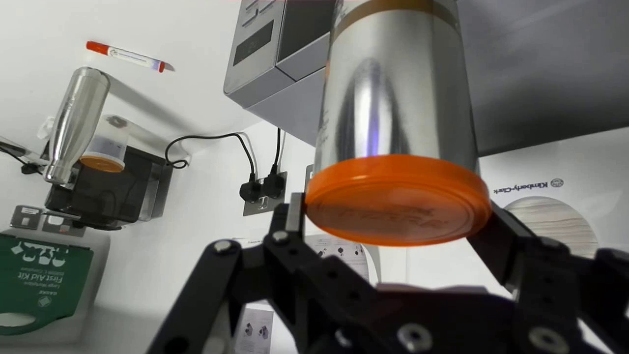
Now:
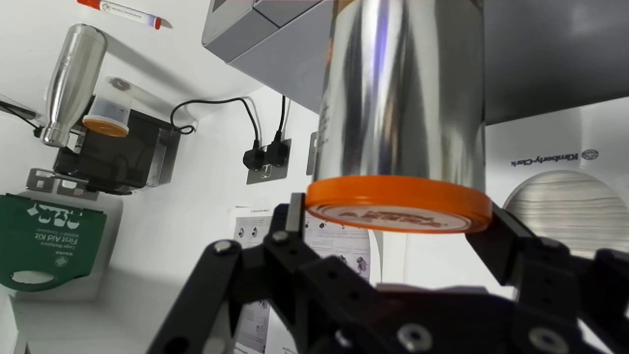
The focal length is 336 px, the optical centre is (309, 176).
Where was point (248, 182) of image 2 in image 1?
[245, 213]
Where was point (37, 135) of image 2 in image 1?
[25, 172]
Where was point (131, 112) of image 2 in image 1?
[127, 148]
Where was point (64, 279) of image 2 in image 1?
[46, 320]
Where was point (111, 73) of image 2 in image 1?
[110, 111]
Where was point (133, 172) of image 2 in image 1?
[125, 207]
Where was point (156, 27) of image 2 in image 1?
[160, 70]
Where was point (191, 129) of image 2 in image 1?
[184, 163]
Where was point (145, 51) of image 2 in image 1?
[146, 92]
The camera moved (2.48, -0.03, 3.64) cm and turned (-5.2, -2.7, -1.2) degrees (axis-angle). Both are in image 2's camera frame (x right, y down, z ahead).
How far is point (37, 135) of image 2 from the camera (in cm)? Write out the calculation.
Match in image 1: (25, 172)
Lens distortion: small
With the camera's turn undone = (25, 172) rotated by (5.2, 2.7, 1.2) degrees = (50, 136)
Shift in x = 50 - 37 = 13 px
Pixels from centre = 50 - 309 = -259 px
Depth = (focal length * move right - pixels from centre * move ahead) / shift = (336 * 2.48 - (-259) * 3.64) / 13 = (833.28 - (-942.76)) / 13 = 1776.04 / 13 = 136.6 cm
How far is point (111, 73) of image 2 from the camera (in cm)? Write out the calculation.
Match in image 1: (110, 111)
Lens distortion: small
With the camera's turn undone = (110, 111) rotated by (5.2, 2.7, 1.2) degrees = (128, 77)
Shift in x = 128 - 111 = 17 px
Pixels from centre = 128 - 309 = -181 px
Depth = (focal length * move right - pixels from centre * move ahead) / shift = (336 * 2.48 - (-181) * 3.64) / 17 = (833.28 - (-658.84)) / 17 = 1492.12 / 17 = 87.8 cm
